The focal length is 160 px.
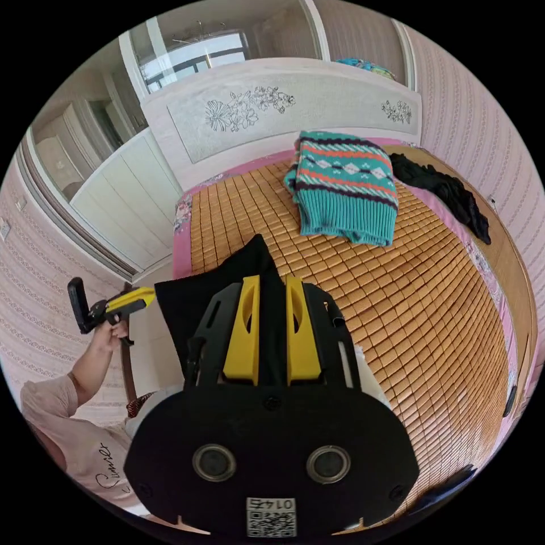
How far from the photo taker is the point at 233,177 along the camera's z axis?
2.001 ft

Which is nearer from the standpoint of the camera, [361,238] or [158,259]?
[361,238]

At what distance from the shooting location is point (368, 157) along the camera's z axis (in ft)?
0.94

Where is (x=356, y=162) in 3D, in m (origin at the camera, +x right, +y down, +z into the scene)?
(0.202, -0.287, 0.300)

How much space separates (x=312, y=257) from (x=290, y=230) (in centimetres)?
10.0

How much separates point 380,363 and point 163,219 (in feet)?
4.21

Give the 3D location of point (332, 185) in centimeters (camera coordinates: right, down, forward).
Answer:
(13.3, -21.0, 31.2)

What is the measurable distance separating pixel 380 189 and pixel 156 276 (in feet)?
4.98

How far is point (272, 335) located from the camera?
0.27m

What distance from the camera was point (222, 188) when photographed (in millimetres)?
580

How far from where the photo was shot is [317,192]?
306 mm

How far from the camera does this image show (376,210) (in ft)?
0.97

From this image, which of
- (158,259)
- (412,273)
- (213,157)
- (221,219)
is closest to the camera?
(412,273)

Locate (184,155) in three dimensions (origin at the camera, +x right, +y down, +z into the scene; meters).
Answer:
(-0.407, -0.563, 0.532)

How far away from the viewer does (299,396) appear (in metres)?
0.05

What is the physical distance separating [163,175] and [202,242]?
0.68 metres

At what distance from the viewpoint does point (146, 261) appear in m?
1.11

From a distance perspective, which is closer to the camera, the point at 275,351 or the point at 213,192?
the point at 275,351

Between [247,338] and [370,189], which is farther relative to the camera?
[370,189]

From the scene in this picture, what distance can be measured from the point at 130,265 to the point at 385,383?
1728 mm

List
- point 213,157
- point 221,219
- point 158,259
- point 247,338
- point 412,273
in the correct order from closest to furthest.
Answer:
1. point 247,338
2. point 412,273
3. point 221,219
4. point 213,157
5. point 158,259

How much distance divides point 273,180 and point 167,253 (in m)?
1.08

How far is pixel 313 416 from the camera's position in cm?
3.9
